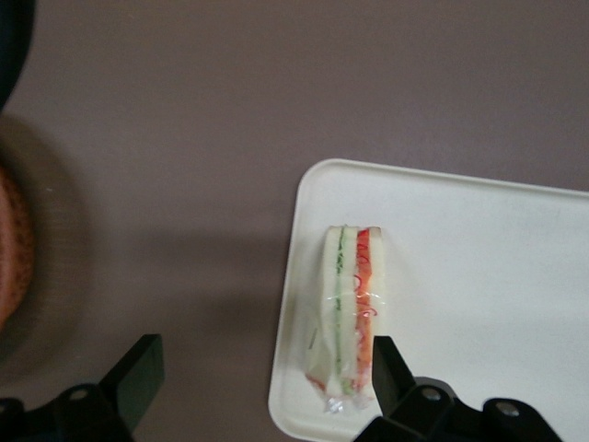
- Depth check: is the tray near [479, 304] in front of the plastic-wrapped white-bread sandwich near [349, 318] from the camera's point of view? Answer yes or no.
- no
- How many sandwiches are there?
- There is one sandwich.
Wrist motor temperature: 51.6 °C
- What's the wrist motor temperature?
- The wrist motor temperature is 51.6 °C.
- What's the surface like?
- It is a plain, smooth, greyish-brown surface.
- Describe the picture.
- A wrapped sandwich with green and red fillings lies at the left side of a white tray, with black gripper fingers at the bottom and a round, brownish-orange object partly visible at the left edge.
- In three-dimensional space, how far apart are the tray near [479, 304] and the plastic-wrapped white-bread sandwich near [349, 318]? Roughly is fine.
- 14 cm
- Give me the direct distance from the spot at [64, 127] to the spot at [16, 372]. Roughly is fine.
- 26 cm
